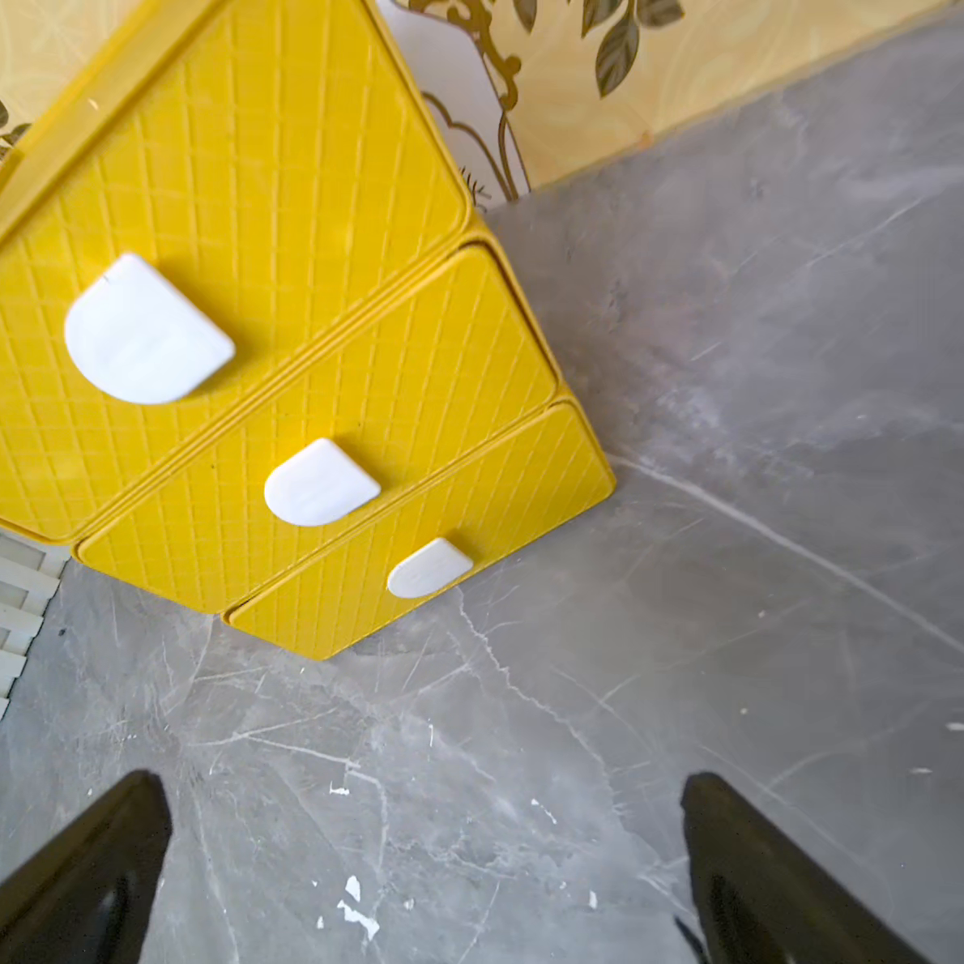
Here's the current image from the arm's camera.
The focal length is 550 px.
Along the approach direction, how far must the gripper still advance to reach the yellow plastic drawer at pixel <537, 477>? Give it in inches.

approx. 5.9 in

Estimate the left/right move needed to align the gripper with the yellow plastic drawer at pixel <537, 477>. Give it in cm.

right: 5.2 cm

